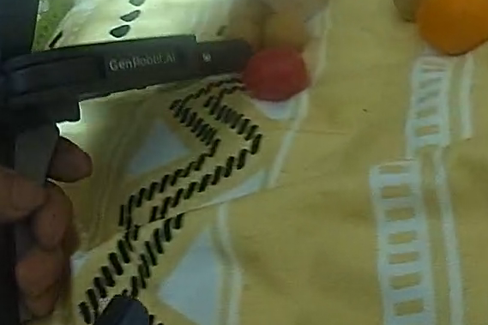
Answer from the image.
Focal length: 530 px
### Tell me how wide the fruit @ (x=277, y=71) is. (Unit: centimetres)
That'd be about 3.2 cm.

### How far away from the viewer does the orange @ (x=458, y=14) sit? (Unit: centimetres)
21.6 cm, roughly.

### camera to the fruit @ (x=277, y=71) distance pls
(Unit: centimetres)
Somewhere near 25.3 cm.

